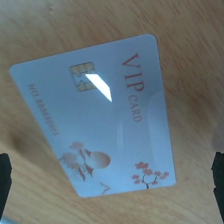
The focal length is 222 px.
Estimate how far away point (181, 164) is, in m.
0.11
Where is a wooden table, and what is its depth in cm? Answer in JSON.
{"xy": [213, 4], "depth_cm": 6.8}
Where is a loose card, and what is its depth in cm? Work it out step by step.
Location: (94, 117)
Endpoints: (45, 135), (166, 108)
Span in pixels = sqrt((166 - 45)**2 + (135 - 108)**2) = 124 px
Physical span ~ 5.4 cm
Depth = focal length * physical span / span in pixels = 222 * 5.4 / 124 = 9.7 cm
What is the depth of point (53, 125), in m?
0.10
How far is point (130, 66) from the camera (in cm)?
7.9
